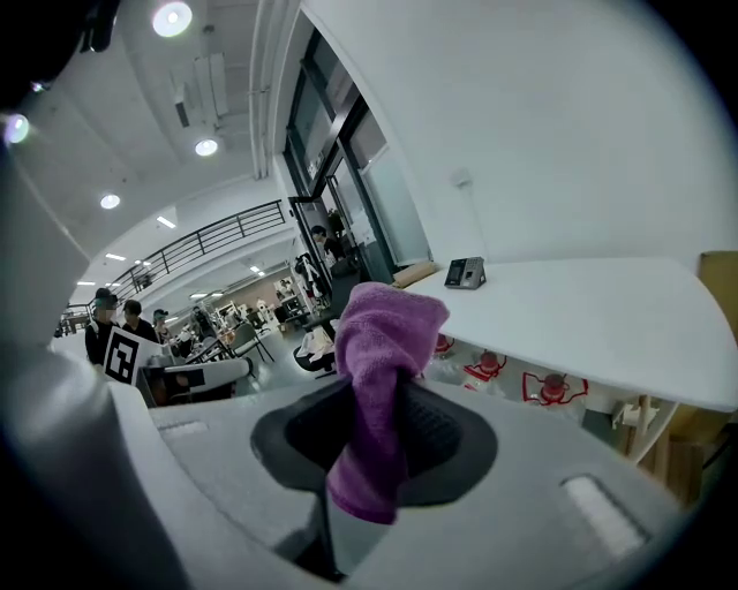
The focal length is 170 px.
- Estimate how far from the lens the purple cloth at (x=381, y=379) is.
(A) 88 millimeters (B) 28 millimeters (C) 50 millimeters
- A
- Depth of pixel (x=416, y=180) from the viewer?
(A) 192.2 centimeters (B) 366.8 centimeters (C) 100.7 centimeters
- C
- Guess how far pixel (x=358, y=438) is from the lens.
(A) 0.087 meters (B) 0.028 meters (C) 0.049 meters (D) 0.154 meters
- A
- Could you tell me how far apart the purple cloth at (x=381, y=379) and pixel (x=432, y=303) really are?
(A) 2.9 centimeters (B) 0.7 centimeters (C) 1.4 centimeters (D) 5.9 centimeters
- D
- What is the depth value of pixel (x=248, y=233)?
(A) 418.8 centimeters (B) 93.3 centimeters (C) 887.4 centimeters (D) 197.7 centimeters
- A
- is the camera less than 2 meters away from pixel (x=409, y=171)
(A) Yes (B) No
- A
